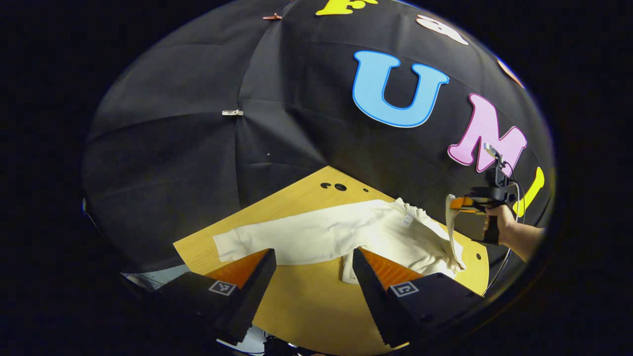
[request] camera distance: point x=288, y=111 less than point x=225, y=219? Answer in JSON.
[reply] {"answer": false}
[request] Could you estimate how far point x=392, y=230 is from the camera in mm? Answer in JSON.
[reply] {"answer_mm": 480}
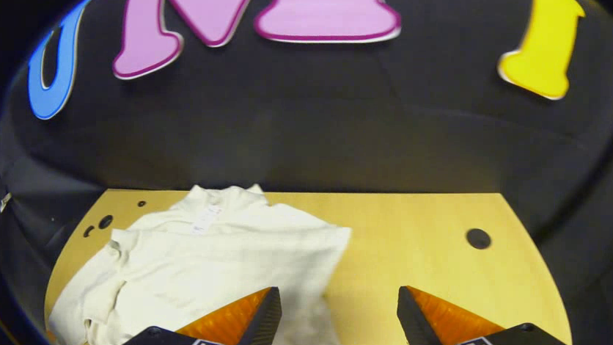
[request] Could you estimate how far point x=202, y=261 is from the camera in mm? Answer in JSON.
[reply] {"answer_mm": 344}
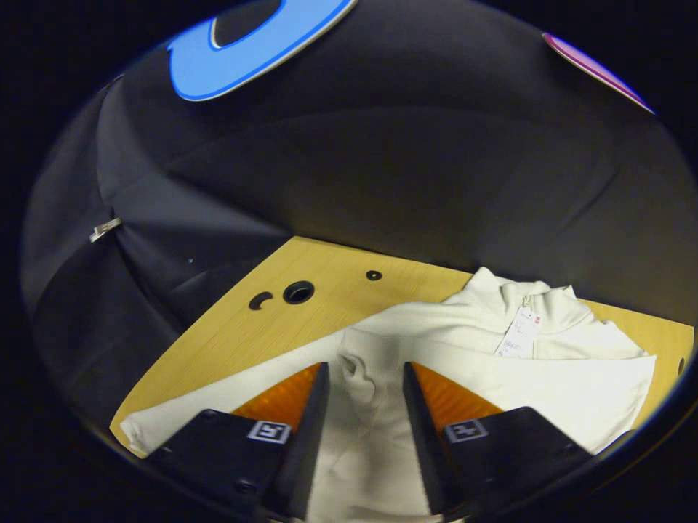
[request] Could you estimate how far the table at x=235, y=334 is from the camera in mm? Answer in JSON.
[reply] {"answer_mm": 306}
